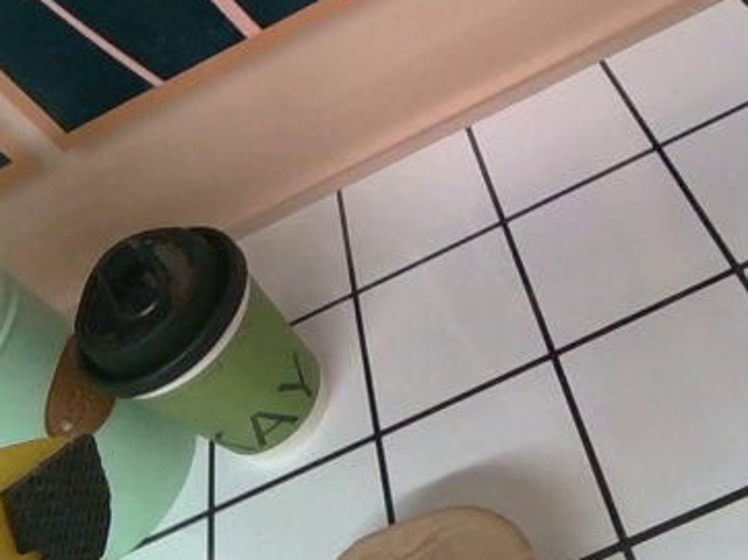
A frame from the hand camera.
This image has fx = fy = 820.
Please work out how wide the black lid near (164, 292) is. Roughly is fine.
0.08 metres

